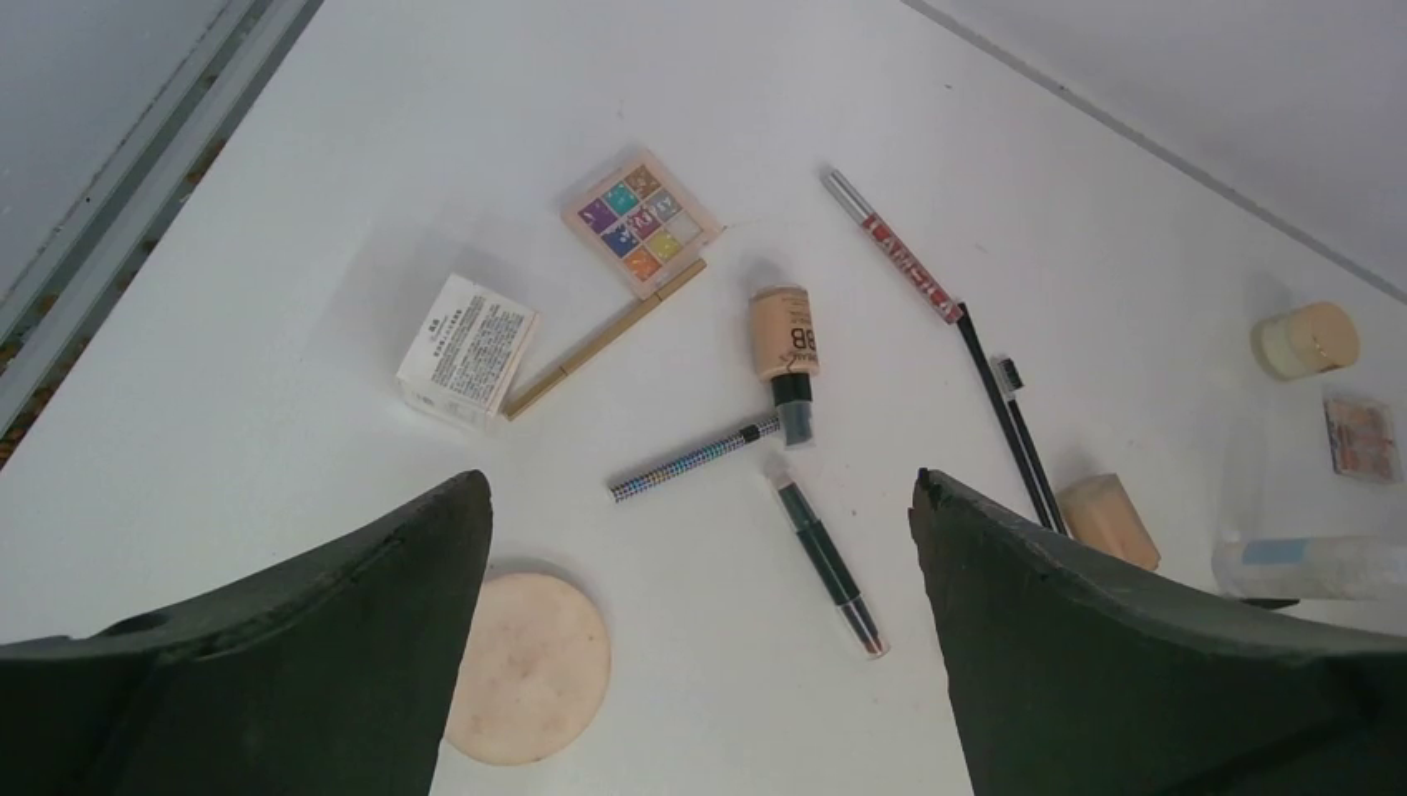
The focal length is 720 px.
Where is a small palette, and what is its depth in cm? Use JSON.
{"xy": [637, 216], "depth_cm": 43.8}
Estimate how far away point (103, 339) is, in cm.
33.5
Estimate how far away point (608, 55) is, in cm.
46.3
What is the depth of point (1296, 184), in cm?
62.4
